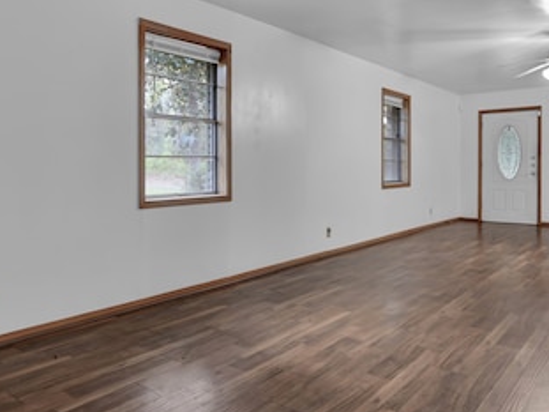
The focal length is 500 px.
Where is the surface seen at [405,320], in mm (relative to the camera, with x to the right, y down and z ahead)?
(916, 812, 3655)

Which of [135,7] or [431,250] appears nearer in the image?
[135,7]

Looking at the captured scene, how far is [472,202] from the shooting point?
9701 mm

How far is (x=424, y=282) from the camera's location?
485cm

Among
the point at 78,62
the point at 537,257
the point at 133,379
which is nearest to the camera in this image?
the point at 133,379

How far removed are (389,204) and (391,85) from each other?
174 centimetres

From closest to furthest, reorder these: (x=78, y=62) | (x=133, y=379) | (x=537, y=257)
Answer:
1. (x=133, y=379)
2. (x=78, y=62)
3. (x=537, y=257)

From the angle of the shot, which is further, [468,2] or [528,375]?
[468,2]

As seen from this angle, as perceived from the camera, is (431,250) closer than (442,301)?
No

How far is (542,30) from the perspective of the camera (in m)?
5.30

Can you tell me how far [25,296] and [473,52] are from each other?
5.63 m

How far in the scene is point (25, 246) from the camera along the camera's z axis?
10.2ft

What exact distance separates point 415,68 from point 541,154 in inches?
130

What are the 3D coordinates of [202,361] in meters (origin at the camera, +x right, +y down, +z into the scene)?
(-0.42, 0.88, 2.85)

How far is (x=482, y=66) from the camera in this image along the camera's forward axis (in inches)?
278

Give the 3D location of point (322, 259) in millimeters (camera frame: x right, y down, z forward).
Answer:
(535, 609, 5883)

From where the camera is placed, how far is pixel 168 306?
3891mm

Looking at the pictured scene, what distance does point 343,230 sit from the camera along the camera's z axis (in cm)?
635

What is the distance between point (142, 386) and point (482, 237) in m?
6.38

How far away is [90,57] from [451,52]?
4.51 m

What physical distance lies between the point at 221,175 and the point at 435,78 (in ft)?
16.2

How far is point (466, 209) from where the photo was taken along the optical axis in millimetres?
9746

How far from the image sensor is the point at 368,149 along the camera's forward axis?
682 cm
